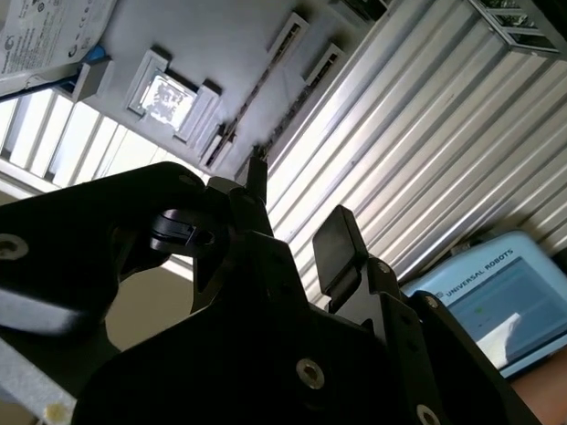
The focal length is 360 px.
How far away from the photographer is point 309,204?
371 millimetres

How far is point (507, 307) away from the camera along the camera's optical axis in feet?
1.344

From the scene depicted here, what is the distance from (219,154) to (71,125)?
138mm

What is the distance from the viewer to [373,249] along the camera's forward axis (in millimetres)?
401

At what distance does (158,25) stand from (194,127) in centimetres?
8.2

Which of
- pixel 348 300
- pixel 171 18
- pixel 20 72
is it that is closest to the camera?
pixel 348 300

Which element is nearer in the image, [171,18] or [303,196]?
[171,18]

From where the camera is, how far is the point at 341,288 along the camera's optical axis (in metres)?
0.123

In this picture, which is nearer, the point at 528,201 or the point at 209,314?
the point at 209,314

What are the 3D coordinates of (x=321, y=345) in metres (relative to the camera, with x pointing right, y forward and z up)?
(0.007, 0.069, -0.026)

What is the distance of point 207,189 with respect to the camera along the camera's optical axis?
0.110 m

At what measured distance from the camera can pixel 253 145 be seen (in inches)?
12.93

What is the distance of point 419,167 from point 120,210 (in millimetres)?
324

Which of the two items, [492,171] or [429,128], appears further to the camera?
[492,171]

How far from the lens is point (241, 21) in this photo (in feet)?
0.912

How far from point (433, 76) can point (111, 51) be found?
268 mm

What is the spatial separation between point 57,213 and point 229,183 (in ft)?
0.190

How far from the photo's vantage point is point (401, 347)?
0.259 ft

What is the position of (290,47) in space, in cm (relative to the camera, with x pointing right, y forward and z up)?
(0.6, 28.0, 12.8)

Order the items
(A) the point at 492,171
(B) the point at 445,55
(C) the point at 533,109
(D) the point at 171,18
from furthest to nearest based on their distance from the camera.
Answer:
(A) the point at 492,171, (C) the point at 533,109, (B) the point at 445,55, (D) the point at 171,18

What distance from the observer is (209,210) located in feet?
0.335

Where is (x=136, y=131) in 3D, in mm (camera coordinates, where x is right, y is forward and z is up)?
(-131, 319, 72)

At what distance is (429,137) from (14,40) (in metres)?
0.317
